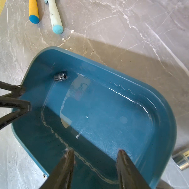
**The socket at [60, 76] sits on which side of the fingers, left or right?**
Left.

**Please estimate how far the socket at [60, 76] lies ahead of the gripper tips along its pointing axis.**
Around 6.2 inches.

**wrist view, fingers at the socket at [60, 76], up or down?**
Up.

